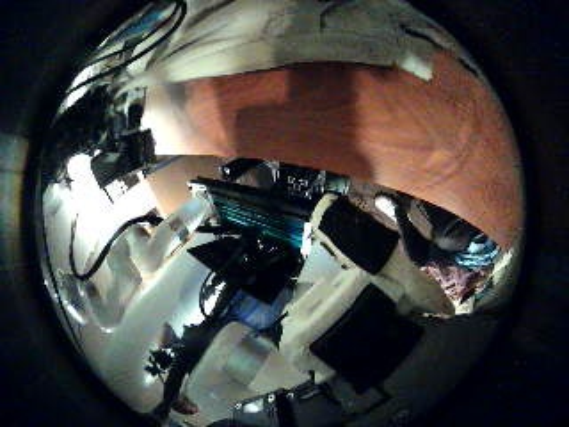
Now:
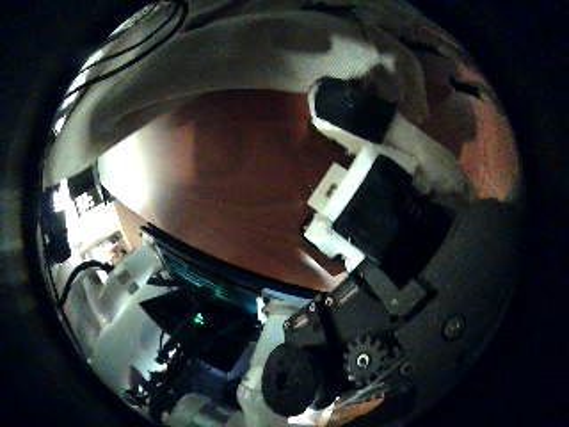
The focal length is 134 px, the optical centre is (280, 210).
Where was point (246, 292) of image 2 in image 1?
[293, 222]
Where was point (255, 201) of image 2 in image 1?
[326, 108]
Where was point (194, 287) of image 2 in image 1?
[243, 229]
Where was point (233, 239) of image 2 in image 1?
[307, 140]
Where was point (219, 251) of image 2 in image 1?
[292, 155]
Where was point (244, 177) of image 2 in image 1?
[320, 94]
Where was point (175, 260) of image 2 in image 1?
[226, 204]
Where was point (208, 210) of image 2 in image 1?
[289, 120]
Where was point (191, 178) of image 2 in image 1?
[276, 100]
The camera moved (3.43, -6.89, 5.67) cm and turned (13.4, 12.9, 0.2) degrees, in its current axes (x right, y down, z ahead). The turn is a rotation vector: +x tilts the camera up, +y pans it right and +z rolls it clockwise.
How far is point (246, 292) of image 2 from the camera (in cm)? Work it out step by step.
Same point in image 1: (293, 222)
Lens distortion: too large to triangulate
Depth: about 23.9 cm
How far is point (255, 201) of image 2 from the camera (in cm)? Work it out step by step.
Same point in image 1: (326, 108)
Lens distortion: too large to triangulate
Depth: about 8.4 cm
